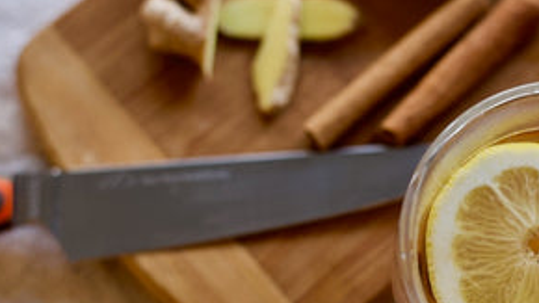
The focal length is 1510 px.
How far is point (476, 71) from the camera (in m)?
0.464
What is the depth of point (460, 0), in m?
0.471
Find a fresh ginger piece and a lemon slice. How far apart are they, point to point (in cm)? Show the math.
Fresh ginger piece: at (311, 15), depth ≈ 47.3 cm
Lemon slice: at (536, 251), depth ≈ 40.3 cm
Offset across the image ≈ 9.5 cm
Depth offset = 47.3 - 40.3 = 7.0 cm
Distance = √(offset across the image² + depth offset²) = √(9.5² + 7.0²) = 11.8 cm
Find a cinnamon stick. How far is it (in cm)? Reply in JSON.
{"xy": [396, 65], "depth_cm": 46.4}
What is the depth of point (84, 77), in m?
0.472
